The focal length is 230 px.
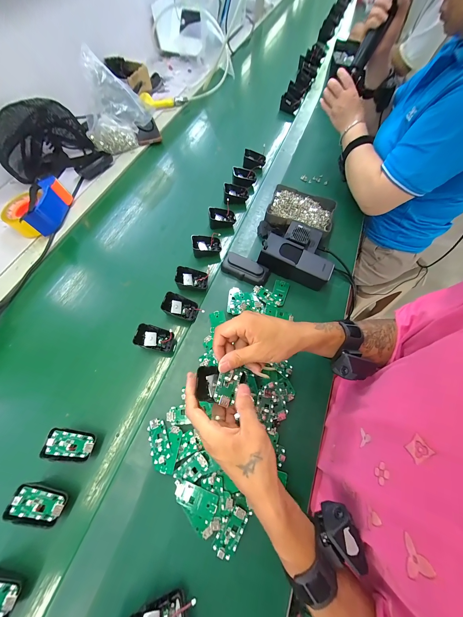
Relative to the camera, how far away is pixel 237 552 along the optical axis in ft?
1.059

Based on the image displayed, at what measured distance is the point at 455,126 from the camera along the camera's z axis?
40.7 centimetres

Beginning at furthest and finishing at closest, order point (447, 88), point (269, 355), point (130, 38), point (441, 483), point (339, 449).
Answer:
point (130, 38)
point (447, 88)
point (339, 449)
point (269, 355)
point (441, 483)

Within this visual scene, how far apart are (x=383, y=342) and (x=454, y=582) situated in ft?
0.833

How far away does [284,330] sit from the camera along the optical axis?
0.291m

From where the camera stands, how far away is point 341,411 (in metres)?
0.362

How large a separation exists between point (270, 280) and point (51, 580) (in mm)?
592

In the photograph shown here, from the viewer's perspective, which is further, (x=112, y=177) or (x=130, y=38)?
(x=130, y=38)

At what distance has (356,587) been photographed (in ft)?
0.790

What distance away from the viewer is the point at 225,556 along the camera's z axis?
1.043 ft

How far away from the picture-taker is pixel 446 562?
0.522 feet

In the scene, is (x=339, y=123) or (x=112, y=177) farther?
(x=112, y=177)

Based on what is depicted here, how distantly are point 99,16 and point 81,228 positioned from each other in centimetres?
86.0

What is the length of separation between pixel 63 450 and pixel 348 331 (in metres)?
0.473

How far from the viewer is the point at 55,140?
685 mm

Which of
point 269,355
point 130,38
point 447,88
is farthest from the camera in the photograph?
point 130,38

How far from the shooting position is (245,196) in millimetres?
626

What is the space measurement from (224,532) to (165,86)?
4.385 ft

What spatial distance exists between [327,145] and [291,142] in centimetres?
12.9

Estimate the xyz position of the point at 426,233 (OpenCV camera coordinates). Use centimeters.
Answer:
(54.1, -20.8, 62.3)

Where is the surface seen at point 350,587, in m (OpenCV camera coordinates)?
(0.126, 0.295, 0.238)

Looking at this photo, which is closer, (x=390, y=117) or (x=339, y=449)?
(x=339, y=449)

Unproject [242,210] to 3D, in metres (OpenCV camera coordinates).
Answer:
(0.031, -0.277, 0.638)
